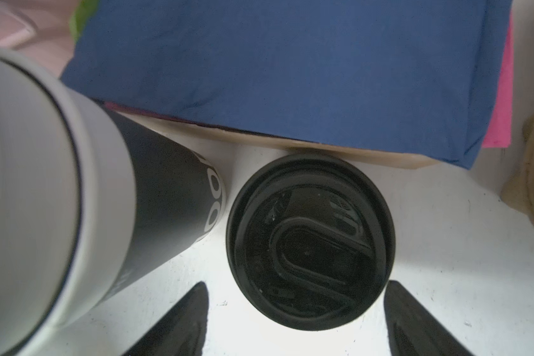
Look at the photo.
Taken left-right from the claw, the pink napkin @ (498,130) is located 3.5 inches right.
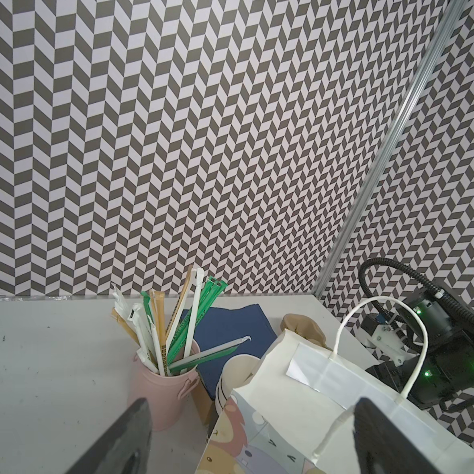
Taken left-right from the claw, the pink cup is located 4.2 inches left.
